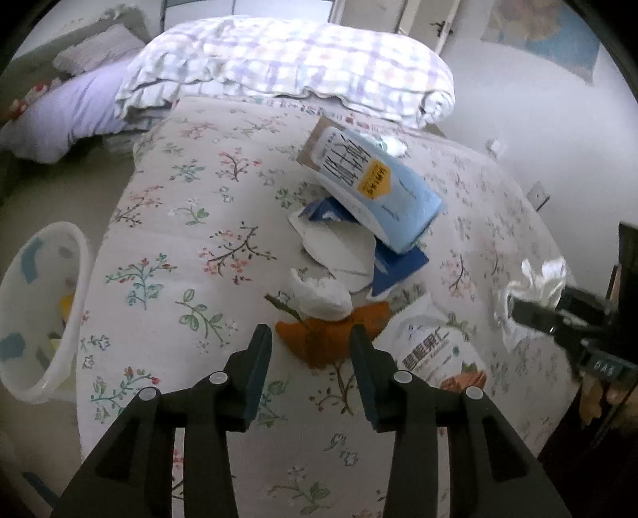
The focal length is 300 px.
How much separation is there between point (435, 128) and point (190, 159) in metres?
1.870

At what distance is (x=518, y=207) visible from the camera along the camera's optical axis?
36.4cm

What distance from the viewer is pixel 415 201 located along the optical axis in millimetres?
143

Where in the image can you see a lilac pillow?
(76, 112)

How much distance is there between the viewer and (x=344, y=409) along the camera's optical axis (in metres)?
0.127

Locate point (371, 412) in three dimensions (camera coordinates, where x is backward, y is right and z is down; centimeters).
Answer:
(-6.1, 1.7, 4.1)

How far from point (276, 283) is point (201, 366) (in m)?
0.075

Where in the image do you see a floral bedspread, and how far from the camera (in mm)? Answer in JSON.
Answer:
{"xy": [180, 239], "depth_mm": 170}

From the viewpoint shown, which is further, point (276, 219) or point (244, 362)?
point (276, 219)

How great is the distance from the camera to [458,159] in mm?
397

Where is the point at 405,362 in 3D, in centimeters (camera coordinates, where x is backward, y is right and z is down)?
(-14.9, 6.3, 6.3)

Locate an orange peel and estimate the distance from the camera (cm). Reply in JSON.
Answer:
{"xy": [327, 339], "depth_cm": 14.2}

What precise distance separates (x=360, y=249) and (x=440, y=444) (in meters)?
0.159

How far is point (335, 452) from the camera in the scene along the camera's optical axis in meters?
0.110

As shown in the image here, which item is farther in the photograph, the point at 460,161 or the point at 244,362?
the point at 460,161

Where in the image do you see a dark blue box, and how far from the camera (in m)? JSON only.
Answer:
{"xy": [399, 267], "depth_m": 0.167}

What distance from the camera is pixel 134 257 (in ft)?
0.497

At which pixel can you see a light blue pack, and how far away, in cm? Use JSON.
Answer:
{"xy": [375, 187], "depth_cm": 16.2}

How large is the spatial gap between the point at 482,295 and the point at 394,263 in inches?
4.80

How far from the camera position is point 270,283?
0.166 m

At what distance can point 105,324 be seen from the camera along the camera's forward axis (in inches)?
4.61

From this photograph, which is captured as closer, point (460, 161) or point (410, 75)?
point (410, 75)

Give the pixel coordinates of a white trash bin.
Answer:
(40, 311)
